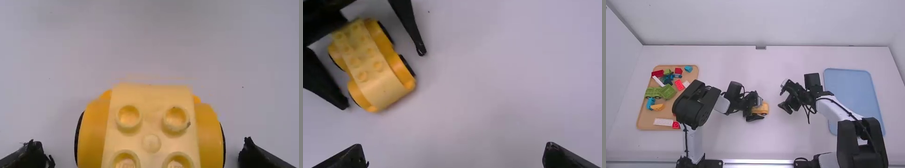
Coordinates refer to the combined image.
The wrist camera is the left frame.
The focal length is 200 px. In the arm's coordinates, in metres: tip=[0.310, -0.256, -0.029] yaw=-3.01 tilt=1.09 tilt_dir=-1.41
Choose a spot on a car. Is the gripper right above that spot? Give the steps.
Car: pixel (151, 143)
Where the gripper would land: (140, 154)
Offset right in the picture: about 0.004 m
Offset up in the picture: about -0.005 m (measured parallel to the ground, though from here the point appears above the landing spot)
Picture right, in the arm's axes = (cos(yaw), sin(yaw)) = (cos(-3.01), sin(-3.01)) = (-0.991, -0.131)
Picture up, in the arm's axes = (-sin(yaw), cos(yaw)) = (0.131, -0.991)
Move = offset right * picture right + offset up * picture up = 0.004 * (-0.991, -0.131) + (-0.005) * (0.131, -0.991) = (-0.005, 0.004) m
Goal = tip + move = (0.310, -0.256) + (-0.005, 0.004) = (0.305, -0.252) m
Distance to move = sqrt((-0.005)^2 + 0.004^2) = 0.006 m
Lined up (within 0.02 m)? 0.006 < 0.02, so yes
